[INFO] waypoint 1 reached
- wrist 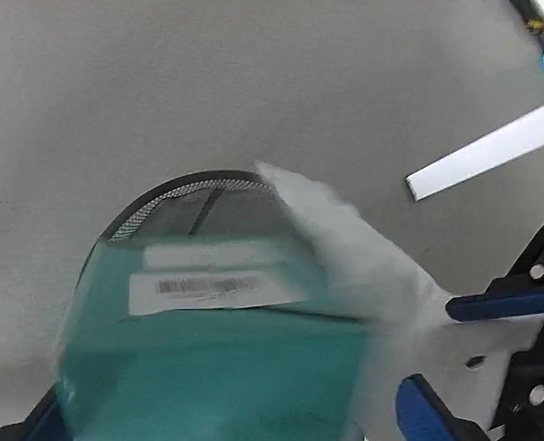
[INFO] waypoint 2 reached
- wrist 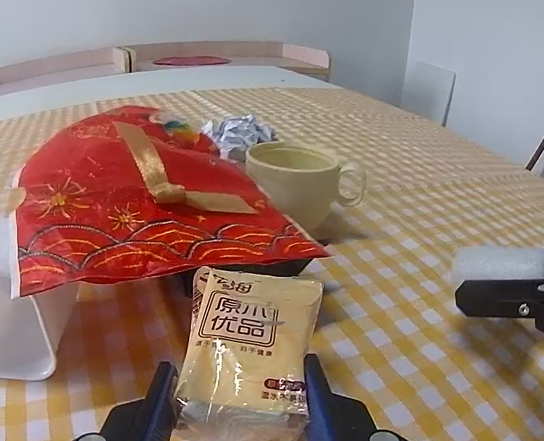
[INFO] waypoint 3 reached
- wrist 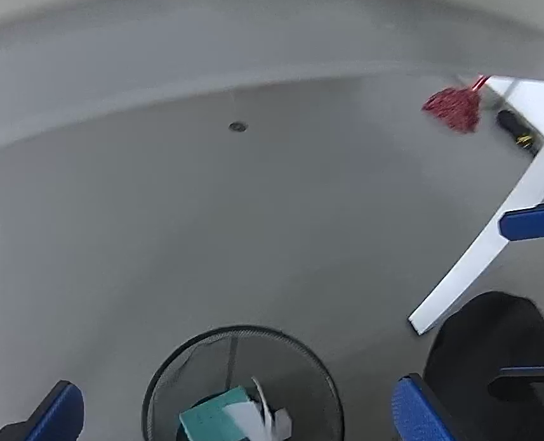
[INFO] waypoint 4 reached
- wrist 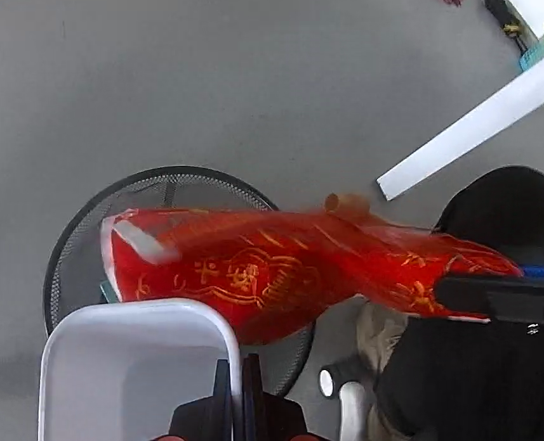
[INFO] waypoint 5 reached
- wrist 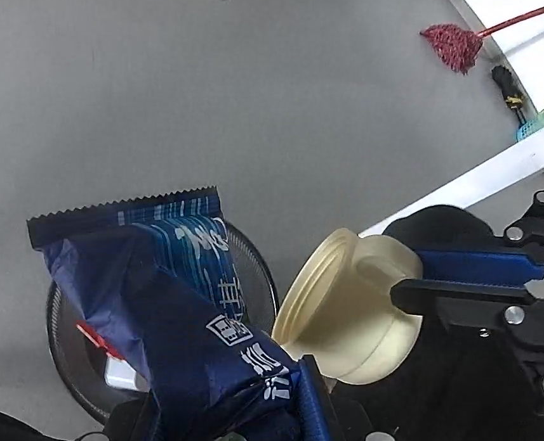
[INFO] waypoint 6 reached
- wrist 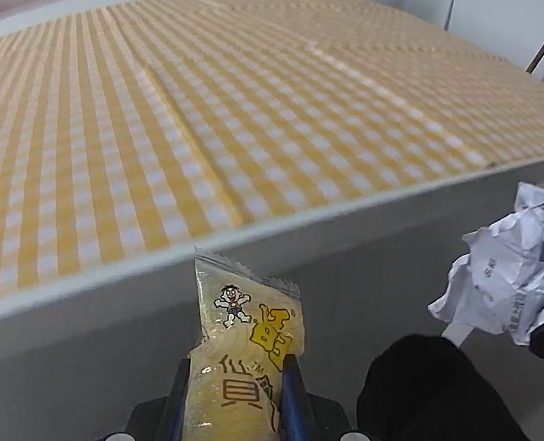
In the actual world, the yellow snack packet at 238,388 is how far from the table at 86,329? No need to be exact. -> Approximately 4 inches
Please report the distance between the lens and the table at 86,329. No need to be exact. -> Approximately 7 inches
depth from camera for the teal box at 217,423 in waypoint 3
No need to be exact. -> Approximately 22 inches
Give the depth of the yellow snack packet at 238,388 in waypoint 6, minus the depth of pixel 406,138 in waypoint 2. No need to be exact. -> -20 inches
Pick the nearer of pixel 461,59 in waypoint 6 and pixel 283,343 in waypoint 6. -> Pixel 283,343 in waypoint 6
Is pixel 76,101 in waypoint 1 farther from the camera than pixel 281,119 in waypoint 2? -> No
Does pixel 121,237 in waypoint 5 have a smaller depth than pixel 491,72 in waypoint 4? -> Yes
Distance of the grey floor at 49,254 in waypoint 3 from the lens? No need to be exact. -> Approximately 33 inches
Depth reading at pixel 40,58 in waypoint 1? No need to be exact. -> Approximately 16 inches
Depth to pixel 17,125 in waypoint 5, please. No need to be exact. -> Approximately 26 inches
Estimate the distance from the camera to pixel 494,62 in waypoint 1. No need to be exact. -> Approximately 36 inches
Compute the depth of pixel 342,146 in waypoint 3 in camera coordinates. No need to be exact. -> Approximately 50 inches
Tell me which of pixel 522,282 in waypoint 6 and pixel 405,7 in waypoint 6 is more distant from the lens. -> Pixel 405,7 in waypoint 6
